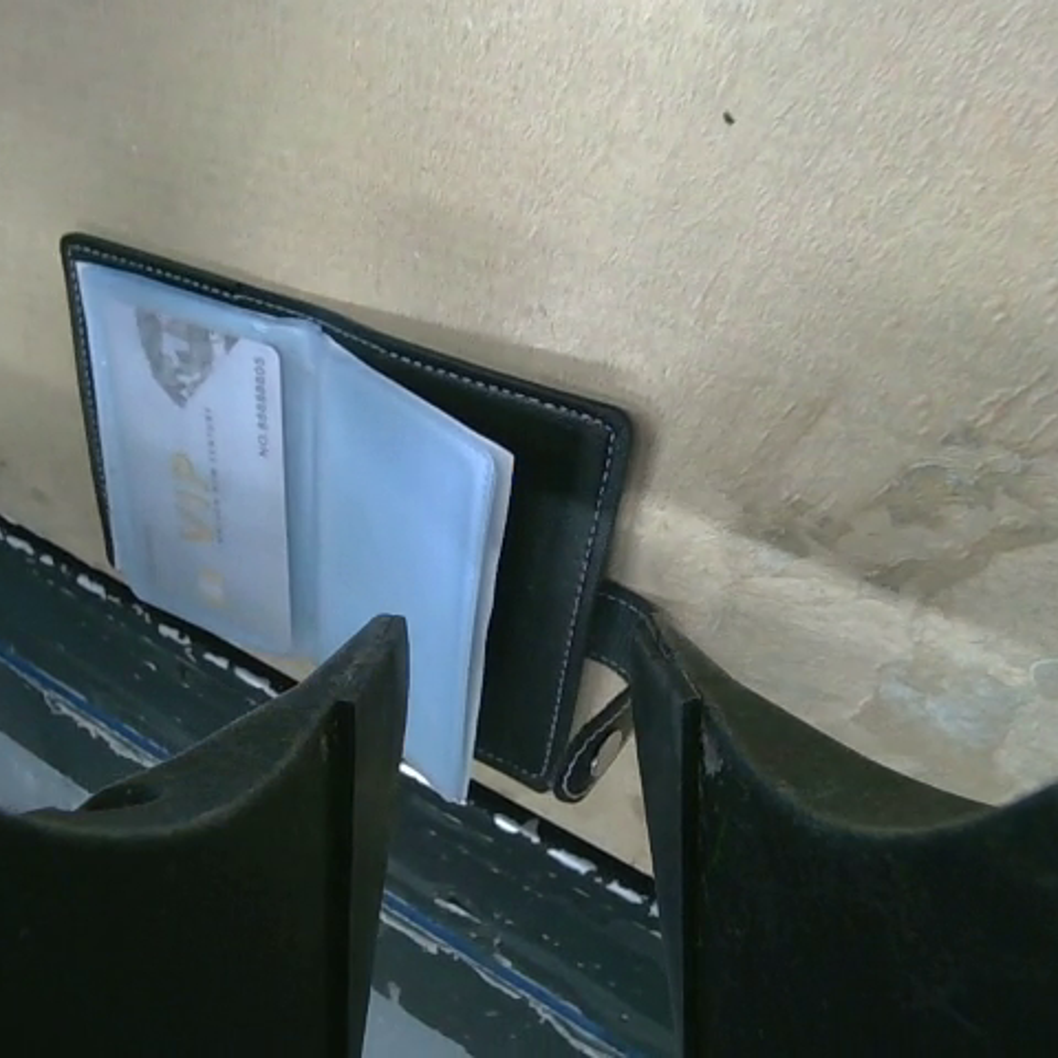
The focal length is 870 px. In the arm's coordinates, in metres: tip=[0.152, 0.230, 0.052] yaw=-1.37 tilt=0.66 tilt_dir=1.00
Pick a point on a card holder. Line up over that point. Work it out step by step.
Card holder: at (563, 439)
Spot straight below the gripper: (607, 550)
Error right in the picture ≈ -0.010 m
Error up in the picture ≈ 0.023 m
Picture right, in the arm's axes = (cos(yaw), sin(yaw)) = (cos(-1.37), sin(-1.37)) = (0.199, -0.980)
Picture up, in the arm's axes = (-sin(yaw), cos(yaw)) = (0.980, 0.199)
Move = error right × picture right + error up × picture up = -0.010 × (0.199, -0.980) + 0.023 × (0.980, 0.199) = (0.021, 0.014) m
Target = tip + move = (0.152, 0.230) + (0.021, 0.014) = (0.173, 0.244) m
Length of the move = √(0.021² + 0.014²) = 0.025 m
Lined up already (within 0.02 m)? 0.025 ≥ 0.02, so no
